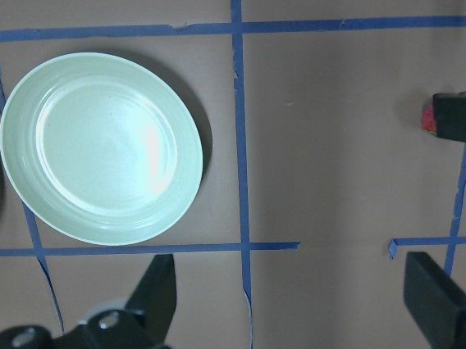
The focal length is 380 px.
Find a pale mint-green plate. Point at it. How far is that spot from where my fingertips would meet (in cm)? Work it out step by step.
Where the fingertips would meet: pixel (289, 262), depth ≈ 15.9 cm
Pale mint-green plate: pixel (101, 149), depth ≈ 39.5 cm
Forward = object depth − fingertip depth = 39.5 − 15.9 = 23.6 cm
Right of the fingertips ≈ -17.7 cm
Down from the fingertips ≈ -5.9 cm
Straight-line distance = √(forward² + right² + down²) = √(23.6² + (-17.7)² + (-5.9)²) = 30.1 cm
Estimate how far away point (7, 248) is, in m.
0.44
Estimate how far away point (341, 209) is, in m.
0.43
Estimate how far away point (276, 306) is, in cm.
47.1
